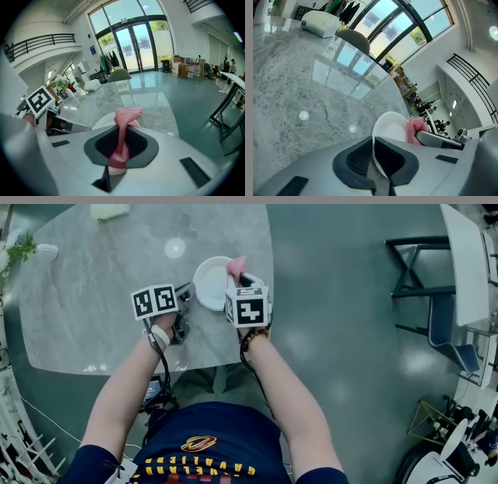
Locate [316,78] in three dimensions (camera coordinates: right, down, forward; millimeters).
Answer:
(-99, -35, 93)

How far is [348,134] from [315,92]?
0.255 feet

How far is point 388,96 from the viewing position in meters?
0.24

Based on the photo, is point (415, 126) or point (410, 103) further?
point (410, 103)

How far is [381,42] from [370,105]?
10.750 feet

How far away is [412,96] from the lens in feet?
13.13

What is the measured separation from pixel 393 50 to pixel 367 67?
326.4 cm

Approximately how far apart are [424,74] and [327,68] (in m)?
4.35

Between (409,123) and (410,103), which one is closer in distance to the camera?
(409,123)

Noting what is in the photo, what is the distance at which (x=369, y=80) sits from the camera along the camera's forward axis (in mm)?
211

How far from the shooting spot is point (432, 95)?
14.294 ft

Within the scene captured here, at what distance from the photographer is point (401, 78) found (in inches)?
114.17

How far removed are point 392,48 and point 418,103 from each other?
386.2cm

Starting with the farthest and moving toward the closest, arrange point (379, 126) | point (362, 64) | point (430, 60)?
1. point (430, 60)
2. point (362, 64)
3. point (379, 126)

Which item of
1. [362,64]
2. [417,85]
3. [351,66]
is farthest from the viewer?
[417,85]

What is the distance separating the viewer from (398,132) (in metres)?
0.15

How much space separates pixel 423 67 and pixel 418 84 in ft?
3.52

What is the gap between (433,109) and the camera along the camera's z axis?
437.5 centimetres

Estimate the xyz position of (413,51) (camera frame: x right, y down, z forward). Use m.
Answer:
(1.766, -2.200, 2.719)

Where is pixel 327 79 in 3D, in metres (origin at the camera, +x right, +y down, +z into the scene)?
(-0.086, -0.035, 0.109)

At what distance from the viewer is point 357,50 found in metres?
0.31

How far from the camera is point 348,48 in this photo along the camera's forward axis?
10.35 inches

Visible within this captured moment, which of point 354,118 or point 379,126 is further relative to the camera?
point 379,126
